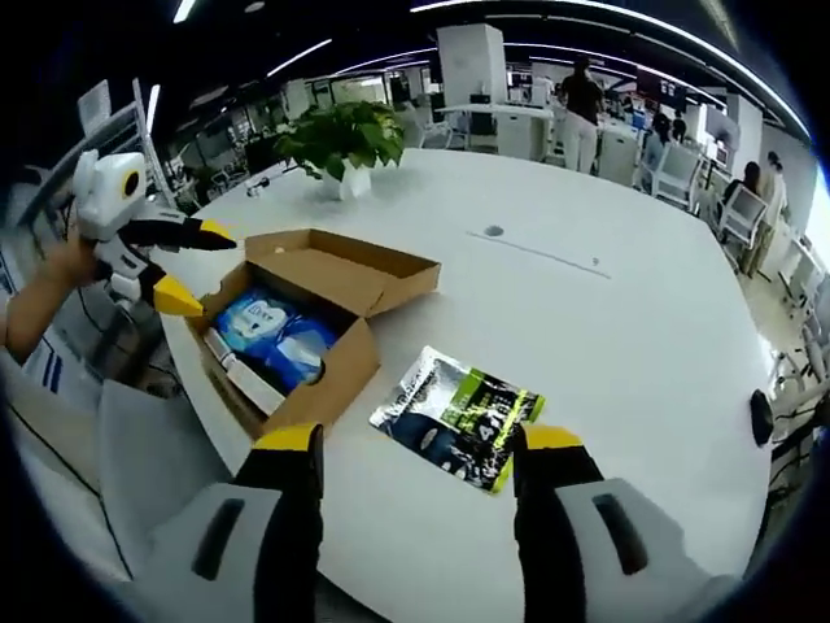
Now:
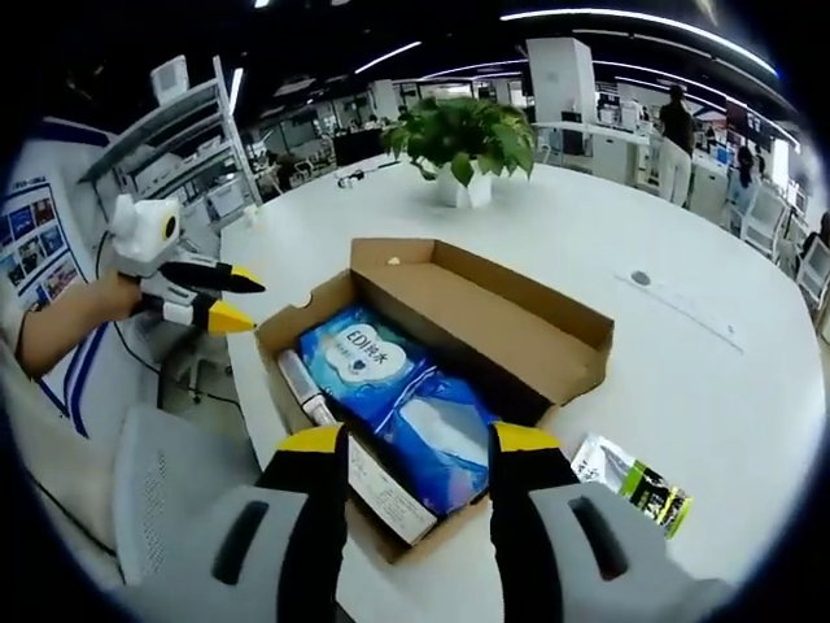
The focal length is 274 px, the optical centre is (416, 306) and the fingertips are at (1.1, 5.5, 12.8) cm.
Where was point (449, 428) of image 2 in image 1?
[304, 349]
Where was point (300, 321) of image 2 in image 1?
[215, 305]
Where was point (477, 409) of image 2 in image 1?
[321, 333]
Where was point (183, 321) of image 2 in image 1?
[131, 295]
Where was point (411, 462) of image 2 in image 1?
[281, 374]
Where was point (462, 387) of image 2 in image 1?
[315, 323]
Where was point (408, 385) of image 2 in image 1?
[284, 330]
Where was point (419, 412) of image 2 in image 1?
[288, 344]
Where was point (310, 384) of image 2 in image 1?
[225, 347]
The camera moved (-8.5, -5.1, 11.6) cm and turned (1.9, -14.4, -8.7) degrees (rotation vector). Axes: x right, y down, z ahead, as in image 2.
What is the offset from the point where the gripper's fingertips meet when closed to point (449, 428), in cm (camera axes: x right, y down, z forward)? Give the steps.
In image 1: (304, 349)
Lens distortion: too large to triangulate
Estimated depth ~ 19.9 cm
Right of the camera ~ 2.6 cm
Down from the camera ~ 9.6 cm
Offset = (right, down, depth) - fingertips = (2.6, 9.6, 19.9) - (1.1, 5.5, 12.8) = (1.5, 4.1, 7.1) cm
Would closing now pinch that exact spot? no
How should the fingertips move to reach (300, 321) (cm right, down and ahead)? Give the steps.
In image 1: (215, 305)
Lens distortion: too large to triangulate
Estimated depth ~ 32.6 cm
Right of the camera ~ -14.7 cm
Down from the camera ~ 1.8 cm
Offset = (right, down, depth) - fingertips = (-14.7, 1.8, 32.6) - (1.1, 5.5, 12.8) = (-15.8, -3.7, 19.8) cm
Would closing now pinch that exact spot? no
